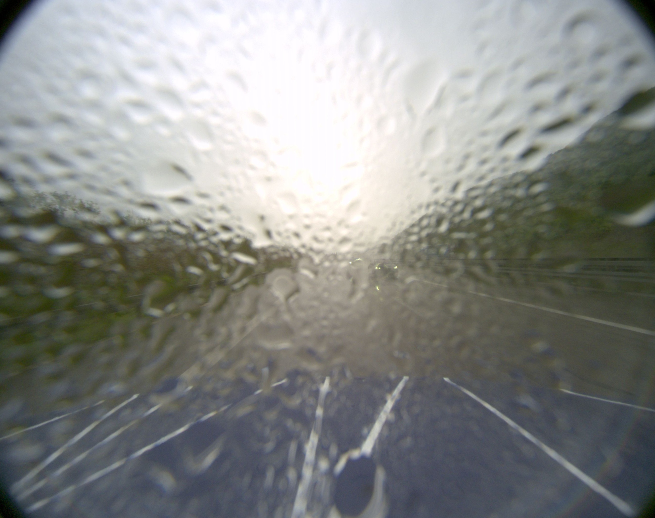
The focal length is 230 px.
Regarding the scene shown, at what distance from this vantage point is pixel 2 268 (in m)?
7.71

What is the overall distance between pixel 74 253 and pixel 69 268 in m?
1.59

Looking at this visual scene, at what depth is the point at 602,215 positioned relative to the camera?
1389 inches

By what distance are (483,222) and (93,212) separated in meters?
91.0

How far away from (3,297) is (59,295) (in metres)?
1.25

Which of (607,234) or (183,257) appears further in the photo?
(607,234)

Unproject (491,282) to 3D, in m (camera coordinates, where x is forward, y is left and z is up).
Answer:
(15.70, -11.08, -1.40)

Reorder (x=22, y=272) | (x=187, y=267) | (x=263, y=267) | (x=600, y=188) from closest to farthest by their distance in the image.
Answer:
(x=22, y=272) < (x=187, y=267) < (x=263, y=267) < (x=600, y=188)

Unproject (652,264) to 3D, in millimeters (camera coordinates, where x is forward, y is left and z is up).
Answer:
(7774, -10926, -103)

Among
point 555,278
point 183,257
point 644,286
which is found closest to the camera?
point 644,286

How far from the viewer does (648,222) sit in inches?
1114

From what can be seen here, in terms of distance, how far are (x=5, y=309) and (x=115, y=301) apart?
2.80 metres

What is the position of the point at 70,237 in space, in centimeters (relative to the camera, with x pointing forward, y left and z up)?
(1181, 1328, 125)

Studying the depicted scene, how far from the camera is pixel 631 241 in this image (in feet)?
88.4

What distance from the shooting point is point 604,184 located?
155ft

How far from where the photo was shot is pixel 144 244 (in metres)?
16.1

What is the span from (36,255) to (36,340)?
8.51m

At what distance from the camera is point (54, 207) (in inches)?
498

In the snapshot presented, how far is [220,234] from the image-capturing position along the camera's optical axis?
2985 cm

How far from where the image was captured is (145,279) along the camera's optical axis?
11808 mm

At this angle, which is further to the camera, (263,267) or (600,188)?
(600,188)

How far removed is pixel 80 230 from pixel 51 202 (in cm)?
197

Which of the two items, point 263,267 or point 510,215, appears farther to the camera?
point 510,215
